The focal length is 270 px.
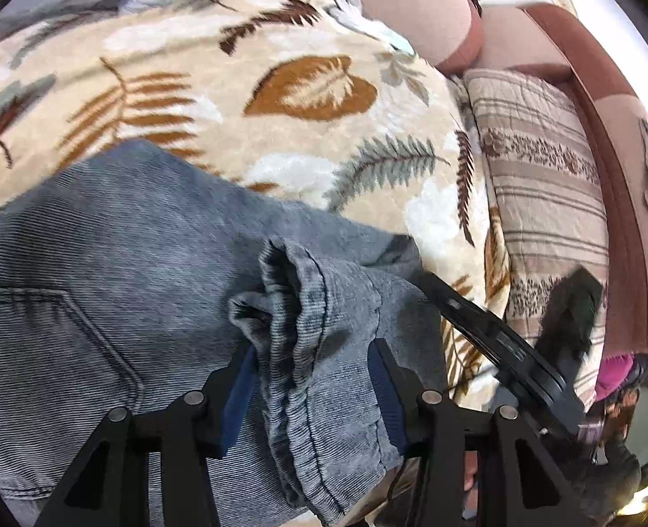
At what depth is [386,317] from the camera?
17.3 cm

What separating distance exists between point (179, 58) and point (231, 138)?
3.98 inches

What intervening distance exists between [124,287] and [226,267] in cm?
5.6

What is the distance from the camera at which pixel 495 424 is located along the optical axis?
2.45 inches

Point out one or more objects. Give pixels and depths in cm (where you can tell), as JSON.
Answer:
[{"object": "striped quilted cushion", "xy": [542, 171]}, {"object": "bunched leg hems", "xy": [299, 339], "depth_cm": 11.4}, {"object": "leaf-patterned blanket", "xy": [281, 131], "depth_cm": 20.1}]

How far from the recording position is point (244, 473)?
117mm

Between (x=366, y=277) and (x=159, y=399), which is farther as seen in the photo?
(x=366, y=277)

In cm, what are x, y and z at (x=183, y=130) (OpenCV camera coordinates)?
(-9.8, -9.6, 15.6)

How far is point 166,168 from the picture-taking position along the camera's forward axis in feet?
0.388

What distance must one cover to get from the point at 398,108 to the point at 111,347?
1.257 feet

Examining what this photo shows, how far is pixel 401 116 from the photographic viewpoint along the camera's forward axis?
1.011 feet

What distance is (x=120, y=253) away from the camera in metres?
0.106

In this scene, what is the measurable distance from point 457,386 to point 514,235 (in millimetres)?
259

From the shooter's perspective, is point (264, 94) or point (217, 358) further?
point (264, 94)

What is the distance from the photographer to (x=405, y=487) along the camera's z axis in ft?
0.698

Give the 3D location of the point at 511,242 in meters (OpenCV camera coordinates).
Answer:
(0.303, -0.037, 0.359)

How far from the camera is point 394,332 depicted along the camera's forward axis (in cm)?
18.1

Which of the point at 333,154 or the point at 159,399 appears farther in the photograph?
the point at 333,154
